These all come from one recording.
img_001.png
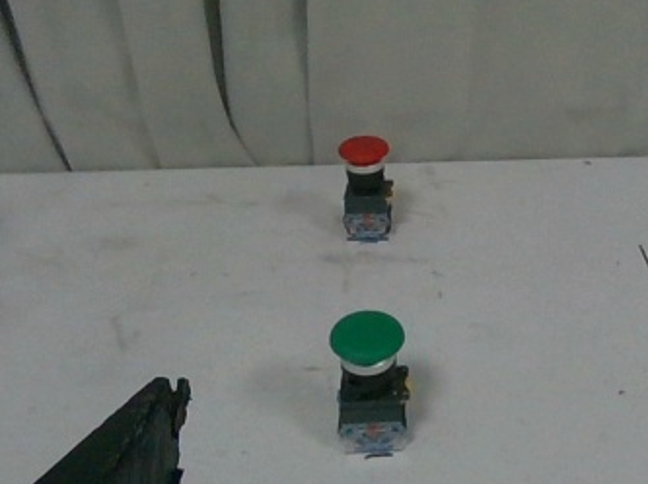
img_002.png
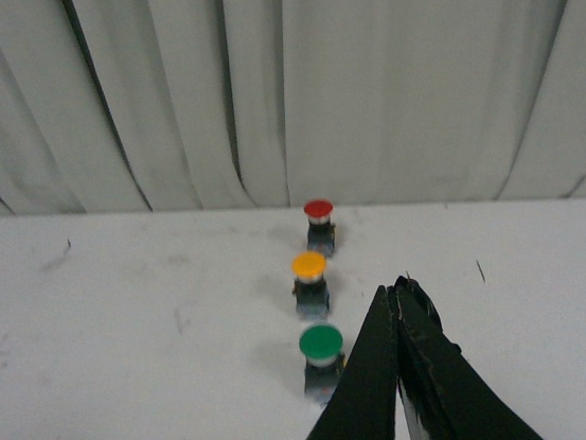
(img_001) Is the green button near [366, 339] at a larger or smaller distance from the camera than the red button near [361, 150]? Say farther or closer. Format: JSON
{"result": "closer"}

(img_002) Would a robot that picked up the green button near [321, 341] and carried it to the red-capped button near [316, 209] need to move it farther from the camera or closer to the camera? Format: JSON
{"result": "farther"}

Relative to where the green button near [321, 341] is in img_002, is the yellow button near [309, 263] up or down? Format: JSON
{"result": "up"}

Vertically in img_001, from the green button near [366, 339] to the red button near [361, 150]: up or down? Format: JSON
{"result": "up"}

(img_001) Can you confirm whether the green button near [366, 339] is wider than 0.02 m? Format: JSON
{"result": true}

